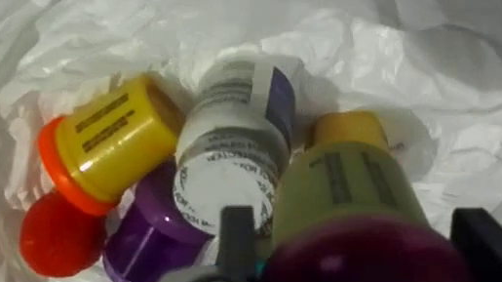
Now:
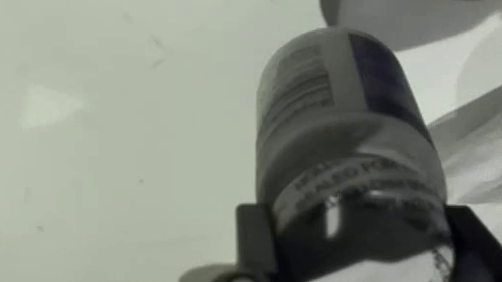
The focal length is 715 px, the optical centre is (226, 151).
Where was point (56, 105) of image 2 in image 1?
out of view
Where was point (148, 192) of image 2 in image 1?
out of view
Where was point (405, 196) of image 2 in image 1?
moved
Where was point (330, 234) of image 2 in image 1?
moved
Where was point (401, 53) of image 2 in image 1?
out of view
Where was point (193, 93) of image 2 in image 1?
out of view
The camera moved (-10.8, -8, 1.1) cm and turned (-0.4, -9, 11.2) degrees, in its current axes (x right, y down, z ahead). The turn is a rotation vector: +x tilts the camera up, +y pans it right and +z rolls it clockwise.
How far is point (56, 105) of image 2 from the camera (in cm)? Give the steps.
In image 1: out of view, so can't triangulate
Estimated depth ≈ 32.1 cm
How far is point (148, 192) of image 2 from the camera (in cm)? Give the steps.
In image 1: out of view, so can't triangulate
Estimated depth ≈ 34.2 cm
